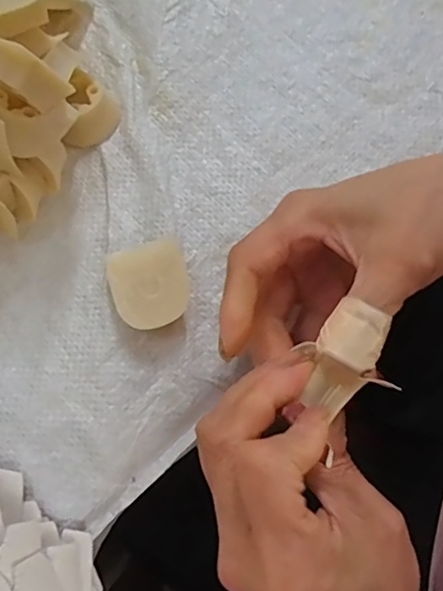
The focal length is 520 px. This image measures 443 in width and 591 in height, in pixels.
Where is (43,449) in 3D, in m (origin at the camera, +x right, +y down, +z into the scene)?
(-0.091, 0.079, 0.258)

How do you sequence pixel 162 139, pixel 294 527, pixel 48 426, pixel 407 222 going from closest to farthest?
pixel 294 527 → pixel 407 222 → pixel 48 426 → pixel 162 139

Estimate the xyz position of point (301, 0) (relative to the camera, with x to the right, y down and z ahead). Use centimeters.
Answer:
(4.9, -18.0, 33.1)

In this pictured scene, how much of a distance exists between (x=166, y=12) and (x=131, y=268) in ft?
0.54

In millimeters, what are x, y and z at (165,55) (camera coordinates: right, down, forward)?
(-33, -142, 316)

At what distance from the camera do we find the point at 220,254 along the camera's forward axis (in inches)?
11.33

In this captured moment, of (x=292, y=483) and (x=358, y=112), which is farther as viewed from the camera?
(x=358, y=112)

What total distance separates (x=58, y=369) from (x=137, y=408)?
47mm

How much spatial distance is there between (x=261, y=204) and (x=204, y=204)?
32mm

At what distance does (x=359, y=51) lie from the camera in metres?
0.32

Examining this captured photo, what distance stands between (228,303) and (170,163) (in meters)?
0.12

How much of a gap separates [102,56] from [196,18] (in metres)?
0.06

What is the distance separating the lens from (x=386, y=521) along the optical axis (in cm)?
18.5

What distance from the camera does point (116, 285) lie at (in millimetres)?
264

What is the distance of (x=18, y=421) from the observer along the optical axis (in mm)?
260

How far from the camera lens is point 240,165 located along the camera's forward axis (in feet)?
0.99

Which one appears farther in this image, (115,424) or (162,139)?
(162,139)

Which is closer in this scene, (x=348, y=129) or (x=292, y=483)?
(x=292, y=483)

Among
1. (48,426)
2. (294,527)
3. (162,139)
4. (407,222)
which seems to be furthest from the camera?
(162,139)

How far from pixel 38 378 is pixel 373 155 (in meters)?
0.22

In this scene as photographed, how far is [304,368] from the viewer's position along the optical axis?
197mm

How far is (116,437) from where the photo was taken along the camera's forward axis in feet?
0.85

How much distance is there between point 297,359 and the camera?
0.655 feet
